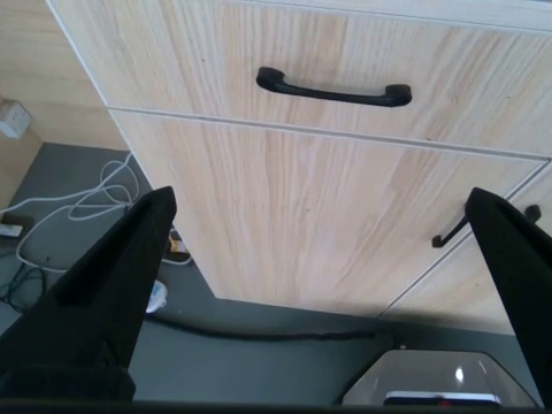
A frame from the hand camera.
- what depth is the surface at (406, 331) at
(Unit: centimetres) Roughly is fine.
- Its depth is about 101cm.
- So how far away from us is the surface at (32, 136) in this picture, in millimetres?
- Roughly 1225mm.
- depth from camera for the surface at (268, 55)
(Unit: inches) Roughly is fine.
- That's 12in.
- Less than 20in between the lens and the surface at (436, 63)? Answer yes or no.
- Yes
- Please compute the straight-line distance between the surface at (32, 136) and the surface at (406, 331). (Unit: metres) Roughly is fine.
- Roughly 1.25m in a straight line.
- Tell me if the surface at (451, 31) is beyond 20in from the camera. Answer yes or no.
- No
